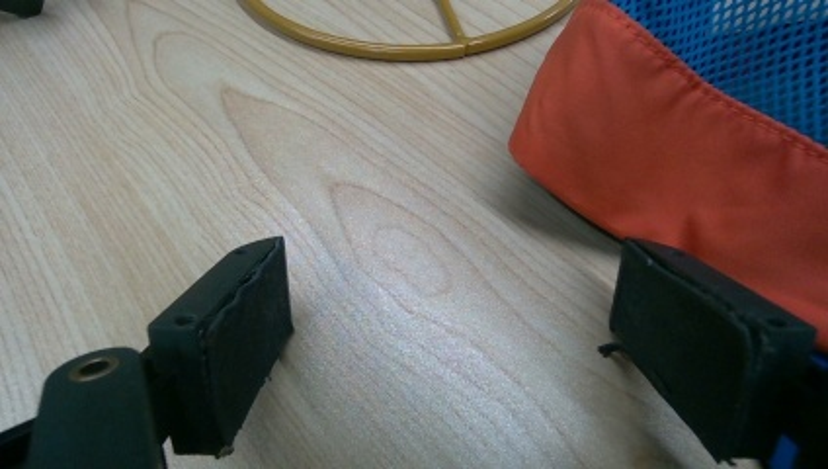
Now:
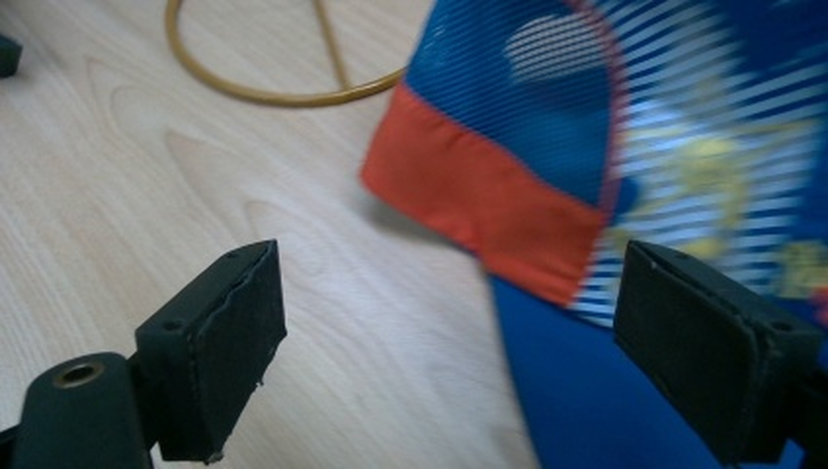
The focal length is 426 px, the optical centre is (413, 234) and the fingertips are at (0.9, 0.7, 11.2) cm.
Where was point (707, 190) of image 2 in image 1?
out of view
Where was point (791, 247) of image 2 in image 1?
out of view
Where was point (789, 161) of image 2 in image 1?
out of view
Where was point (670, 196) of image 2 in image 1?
out of view
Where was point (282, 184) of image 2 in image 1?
[379, 162]
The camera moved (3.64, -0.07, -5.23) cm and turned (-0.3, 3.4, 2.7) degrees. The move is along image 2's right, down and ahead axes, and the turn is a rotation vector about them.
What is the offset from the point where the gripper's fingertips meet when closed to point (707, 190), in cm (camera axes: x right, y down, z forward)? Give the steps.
Match in image 1: out of view, so can't triangulate
Estimated depth ≈ 10.7 cm
Right of the camera = (x - centre x) · depth / focal length = (707 - 413) · 10.7 / 426 = 7.4 cm
Down from the camera = (y - centre y) · depth / focal length = (190 - 234) · 10.7 / 426 = -1.1 cm
Offset = (right, down, depth) - fingertips = (7.4, -1.1, 10.7) - (0.9, 0.7, 11.2) = (6.5, -1.8, -0.5) cm
Would the fingertips close on that exact spot? no
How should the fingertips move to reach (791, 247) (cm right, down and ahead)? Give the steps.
Match in image 1: out of view, so can't triangulate
Estimated depth ≈ 9.6 cm
Right of the camera = (x - centre x) · depth / focal length = (791 - 413) · 9.6 / 426 = 8.5 cm
Down from the camera = (y - centre y) · depth / focal length = (247 - 234) · 9.6 / 426 = 0.3 cm
Offset = (right, down, depth) - fingertips = (8.5, 0.3, 9.6) - (0.9, 0.7, 11.2) = (7.6, -0.4, -1.6) cm
Would the fingertips close on that exact spot? no
